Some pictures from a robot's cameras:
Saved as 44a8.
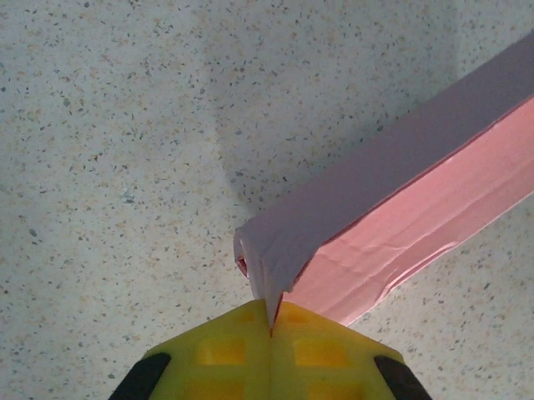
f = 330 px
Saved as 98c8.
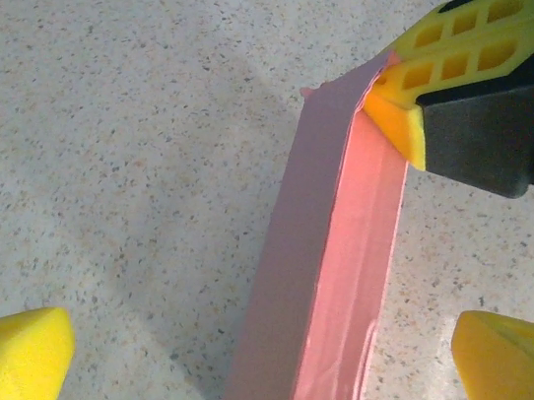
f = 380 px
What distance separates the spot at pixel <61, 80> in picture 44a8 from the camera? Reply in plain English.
It's about 20.4cm away.
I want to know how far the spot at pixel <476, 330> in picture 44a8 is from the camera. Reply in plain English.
22.2cm from the camera.
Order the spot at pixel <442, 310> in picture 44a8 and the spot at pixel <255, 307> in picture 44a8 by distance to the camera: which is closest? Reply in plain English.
The nearer one is the spot at pixel <255, 307> in picture 44a8.
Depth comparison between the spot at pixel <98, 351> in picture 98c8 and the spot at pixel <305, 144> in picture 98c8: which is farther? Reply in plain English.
That would be the spot at pixel <98, 351> in picture 98c8.
